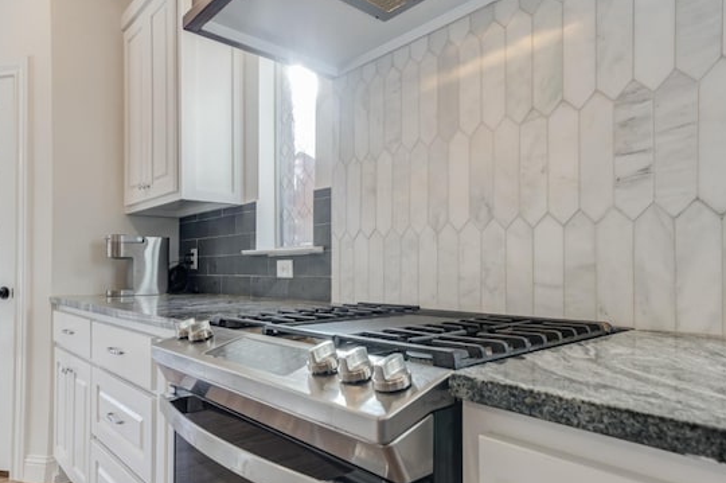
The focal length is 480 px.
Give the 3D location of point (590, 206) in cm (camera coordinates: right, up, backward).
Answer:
(53, 8, -111)

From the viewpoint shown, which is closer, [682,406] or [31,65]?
[682,406]

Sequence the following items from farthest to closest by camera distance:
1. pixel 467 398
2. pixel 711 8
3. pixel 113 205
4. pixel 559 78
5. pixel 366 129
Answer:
1. pixel 113 205
2. pixel 366 129
3. pixel 559 78
4. pixel 711 8
5. pixel 467 398

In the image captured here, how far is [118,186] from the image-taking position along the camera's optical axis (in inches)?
110

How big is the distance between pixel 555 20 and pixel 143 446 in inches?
64.7

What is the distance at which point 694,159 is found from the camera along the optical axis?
96 centimetres

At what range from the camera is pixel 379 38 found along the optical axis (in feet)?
5.16

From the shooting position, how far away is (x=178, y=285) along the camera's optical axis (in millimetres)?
2779

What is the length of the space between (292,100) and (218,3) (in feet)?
3.38

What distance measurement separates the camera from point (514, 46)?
127cm

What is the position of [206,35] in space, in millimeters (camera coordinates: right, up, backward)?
(-487, 638, -1515)

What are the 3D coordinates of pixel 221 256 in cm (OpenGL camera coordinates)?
(-76, -8, -256)

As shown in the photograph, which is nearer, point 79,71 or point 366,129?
point 366,129

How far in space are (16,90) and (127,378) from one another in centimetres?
196

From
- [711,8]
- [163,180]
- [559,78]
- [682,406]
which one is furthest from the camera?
[163,180]

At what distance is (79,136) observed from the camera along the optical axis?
2649 millimetres

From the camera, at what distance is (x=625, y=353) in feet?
2.44

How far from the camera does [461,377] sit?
1.98ft

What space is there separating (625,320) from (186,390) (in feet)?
3.21

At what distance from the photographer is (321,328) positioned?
40.3 inches

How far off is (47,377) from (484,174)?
250cm

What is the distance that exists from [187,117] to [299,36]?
0.85 meters

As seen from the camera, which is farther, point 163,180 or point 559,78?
point 163,180
